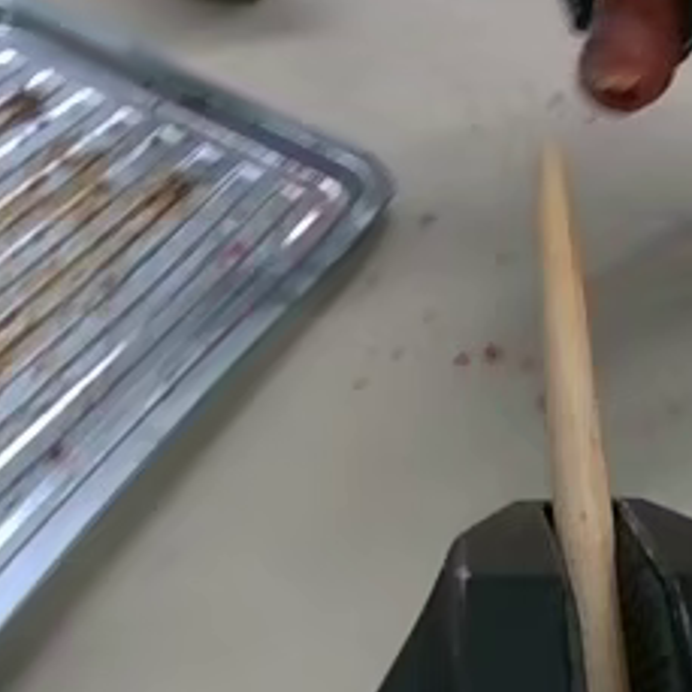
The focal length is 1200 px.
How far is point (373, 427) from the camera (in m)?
0.277
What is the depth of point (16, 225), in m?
0.291
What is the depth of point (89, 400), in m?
0.254
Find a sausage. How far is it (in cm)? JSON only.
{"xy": [633, 52], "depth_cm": 22.3}
